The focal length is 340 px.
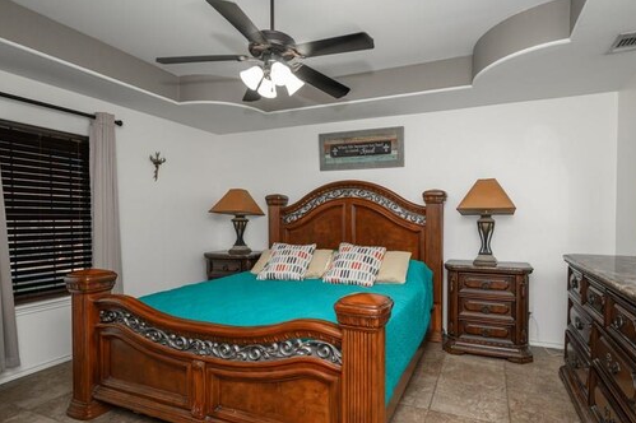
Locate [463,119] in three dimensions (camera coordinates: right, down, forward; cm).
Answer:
(149, -93, 341)

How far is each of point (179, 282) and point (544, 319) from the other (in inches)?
156

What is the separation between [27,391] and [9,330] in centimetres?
47

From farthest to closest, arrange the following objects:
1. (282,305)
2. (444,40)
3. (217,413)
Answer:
(444,40)
(282,305)
(217,413)

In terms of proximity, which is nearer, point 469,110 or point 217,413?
point 217,413

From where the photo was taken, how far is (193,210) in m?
4.38

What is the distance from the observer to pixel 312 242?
3.92 metres

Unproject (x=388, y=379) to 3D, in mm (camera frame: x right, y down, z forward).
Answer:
(365, 861, 1687)

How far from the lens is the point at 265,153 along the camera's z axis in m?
4.41

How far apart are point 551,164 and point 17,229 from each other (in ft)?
15.0

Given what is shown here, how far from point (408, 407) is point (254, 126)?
345 centimetres

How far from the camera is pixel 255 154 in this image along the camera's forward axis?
14.7ft

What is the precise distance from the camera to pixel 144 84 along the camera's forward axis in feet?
10.8

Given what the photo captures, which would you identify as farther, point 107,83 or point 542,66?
point 107,83

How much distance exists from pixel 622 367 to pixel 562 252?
1884 millimetres

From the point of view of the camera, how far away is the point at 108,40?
2.93m

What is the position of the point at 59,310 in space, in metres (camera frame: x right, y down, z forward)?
(-2.22, 0.87, 3.11)

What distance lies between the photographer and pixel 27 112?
297 centimetres

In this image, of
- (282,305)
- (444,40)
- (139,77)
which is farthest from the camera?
(139,77)

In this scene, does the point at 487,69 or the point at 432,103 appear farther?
the point at 432,103

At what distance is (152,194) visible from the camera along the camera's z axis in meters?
3.90

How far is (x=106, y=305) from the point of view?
86.1 inches

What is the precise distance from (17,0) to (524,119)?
4031 millimetres
